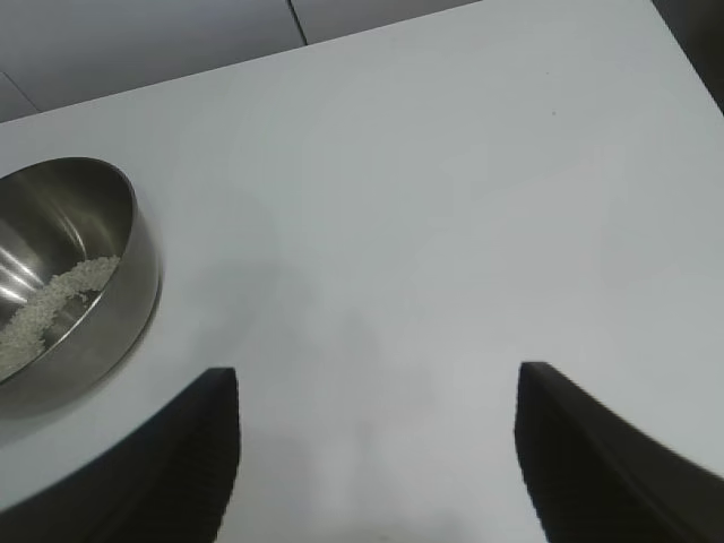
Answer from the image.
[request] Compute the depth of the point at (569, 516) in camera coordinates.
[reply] The depth is 9.5 cm.
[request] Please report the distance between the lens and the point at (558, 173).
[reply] Roughly 42.4 cm.
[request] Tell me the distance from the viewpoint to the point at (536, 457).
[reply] The depth is 10.9 cm.
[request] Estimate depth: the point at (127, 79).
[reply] Somewhere near 74.2 cm.
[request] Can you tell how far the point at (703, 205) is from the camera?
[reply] Depth: 37.7 cm.
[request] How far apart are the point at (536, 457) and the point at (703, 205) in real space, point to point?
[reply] They're about 33.4 cm apart.
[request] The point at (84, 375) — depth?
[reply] Estimated at 38.7 cm.
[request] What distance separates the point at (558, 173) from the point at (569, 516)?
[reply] Just about 36.1 cm.
